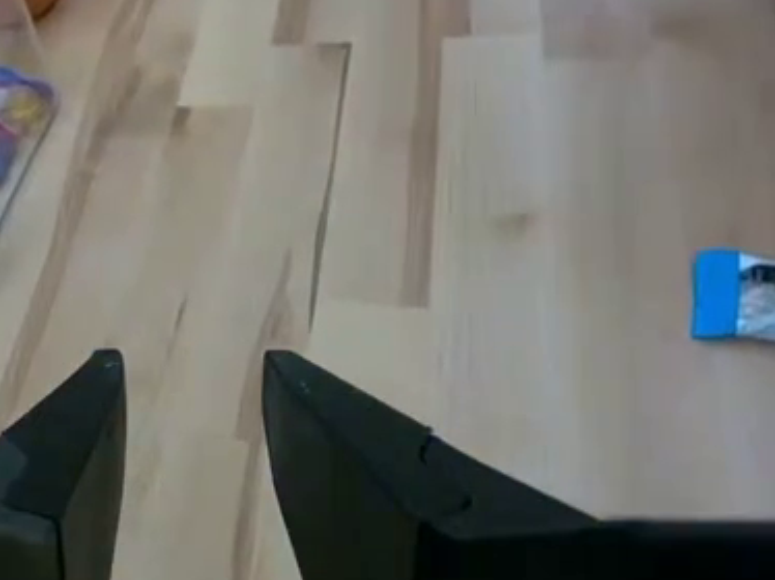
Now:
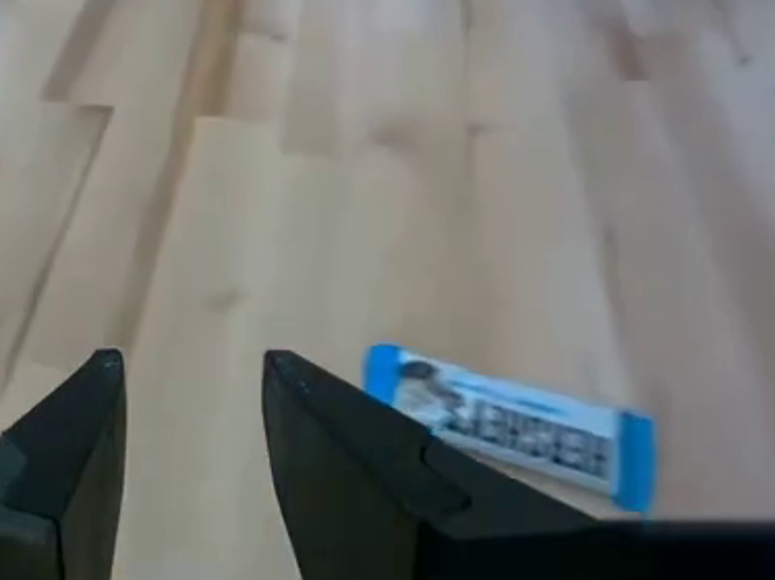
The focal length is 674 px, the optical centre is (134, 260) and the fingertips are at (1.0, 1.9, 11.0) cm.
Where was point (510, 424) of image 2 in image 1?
out of view
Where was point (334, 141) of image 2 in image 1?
[608, 43]
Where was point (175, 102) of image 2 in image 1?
[416, 27]
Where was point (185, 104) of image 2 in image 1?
[427, 27]
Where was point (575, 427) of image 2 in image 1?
out of view
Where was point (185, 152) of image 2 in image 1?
[439, 76]
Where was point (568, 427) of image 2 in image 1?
out of view
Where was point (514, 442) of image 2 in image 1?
out of view
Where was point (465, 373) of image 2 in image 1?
out of view
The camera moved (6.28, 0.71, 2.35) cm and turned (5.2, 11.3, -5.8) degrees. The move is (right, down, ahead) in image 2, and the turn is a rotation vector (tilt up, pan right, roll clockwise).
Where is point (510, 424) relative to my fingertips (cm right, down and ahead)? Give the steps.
Match in image 1: out of view, so can't triangulate
Estimated depth ≈ 22.1 cm
Right of the camera ≈ 12.5 cm
Down from the camera ≈ 5.4 cm
From the fingertips = (right, down, depth) − fingertips = (12.5, 5.4, 22.1) − (1.0, 1.9, 11.0) = (11.5, 3.5, 11.1) cm
Between the fingers? no
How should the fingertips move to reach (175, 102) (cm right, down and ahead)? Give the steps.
Match in image 1: (416, 27)
Lens distortion: small
Corrected for the turn = (416, 27) rotated by (-5.2, -11.3, 5.8) degrees = (282, 126)
Disparity in x = 282 − 175 = 107 px
Pixels from centre = 282 − 134 = 148 px
Depth = (focal length × move right − pixels from centre × move ahead) / disparity = (674 × 6.28 − 148 × 2.35) / 107 = (4232.72 − 347.8) / 107 = 3884.92 / 107 = 36.3 cm
Right of the camera = (x − centre x) × depth / focal length = (175 − 134) × 36.3 / 674 = 2.2 cm
Down from the camera = (y − centre y) × depth / focal length = (102 − 260) × 36.3 / 674 = -8.5 cm
From the fingertips = (right, down, depth) − fingertips = (2.2, -8.5, 36.3) − (1.0, 1.9, 11.0) = (1.2, -10.4, 25.3) cm
Between the fingers? no
